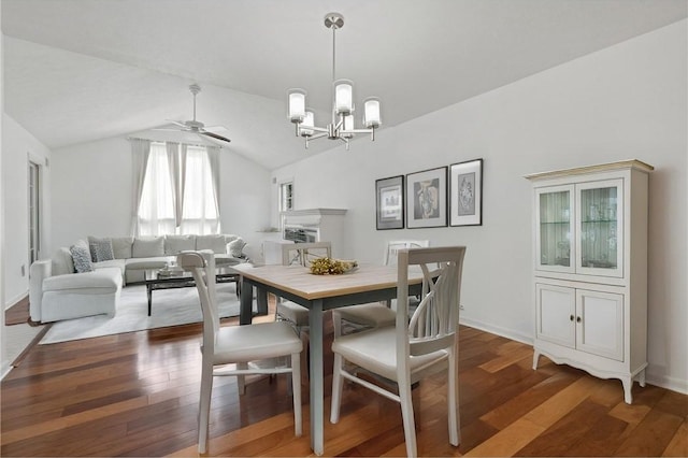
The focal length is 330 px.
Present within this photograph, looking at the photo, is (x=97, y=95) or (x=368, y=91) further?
(x=97, y=95)

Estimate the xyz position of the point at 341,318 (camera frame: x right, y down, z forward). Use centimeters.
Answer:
(-2, 64, 234)

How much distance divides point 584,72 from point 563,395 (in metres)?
2.34

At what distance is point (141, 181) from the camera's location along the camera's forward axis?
6645mm

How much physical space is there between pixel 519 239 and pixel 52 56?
4766mm

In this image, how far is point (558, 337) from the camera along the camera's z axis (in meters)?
2.33

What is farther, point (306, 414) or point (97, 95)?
point (97, 95)

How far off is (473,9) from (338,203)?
3640 millimetres

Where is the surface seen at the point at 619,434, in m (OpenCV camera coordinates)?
(1.39, 1.04, 1.66)

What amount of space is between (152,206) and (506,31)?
6876mm

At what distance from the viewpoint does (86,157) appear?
247 inches

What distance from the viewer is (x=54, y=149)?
5.99 m

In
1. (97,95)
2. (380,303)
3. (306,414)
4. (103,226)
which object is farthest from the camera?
(103,226)

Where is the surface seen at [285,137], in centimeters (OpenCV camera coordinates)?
(-105, -165, 589)

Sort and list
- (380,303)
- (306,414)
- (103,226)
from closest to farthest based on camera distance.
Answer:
(306,414), (380,303), (103,226)

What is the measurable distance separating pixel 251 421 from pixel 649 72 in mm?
3350

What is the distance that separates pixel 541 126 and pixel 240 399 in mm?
3108

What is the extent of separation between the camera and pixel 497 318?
318cm

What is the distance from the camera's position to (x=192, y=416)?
1810 millimetres

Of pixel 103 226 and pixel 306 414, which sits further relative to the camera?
pixel 103 226

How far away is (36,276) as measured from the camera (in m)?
3.41

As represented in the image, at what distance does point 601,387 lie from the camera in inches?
84.5

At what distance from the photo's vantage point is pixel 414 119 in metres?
3.97
